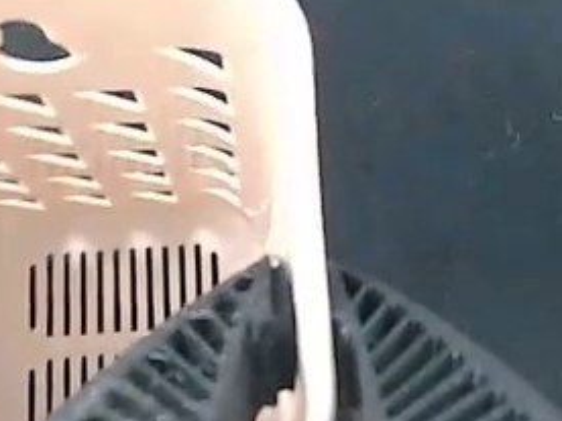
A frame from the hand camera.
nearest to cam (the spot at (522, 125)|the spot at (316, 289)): The spot at (316, 289).
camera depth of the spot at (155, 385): 0.10 m.
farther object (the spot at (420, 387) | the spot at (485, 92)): The spot at (485, 92).
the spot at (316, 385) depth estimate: 0.12 m.
